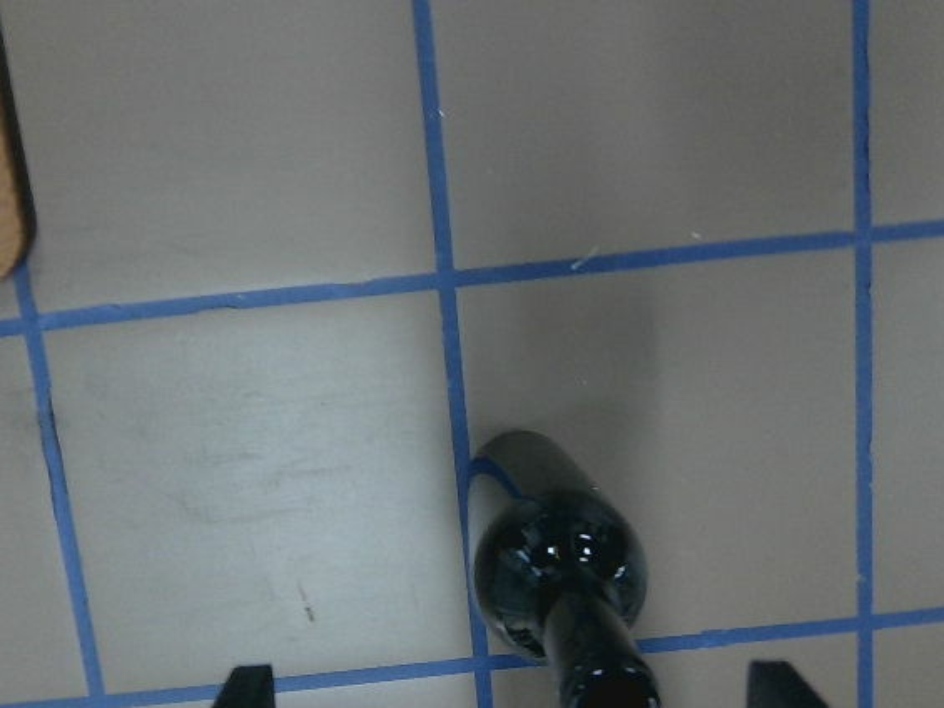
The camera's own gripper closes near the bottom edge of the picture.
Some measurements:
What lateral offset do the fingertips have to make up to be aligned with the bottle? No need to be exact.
Right by 1 in
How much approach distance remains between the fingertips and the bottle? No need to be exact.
5 in
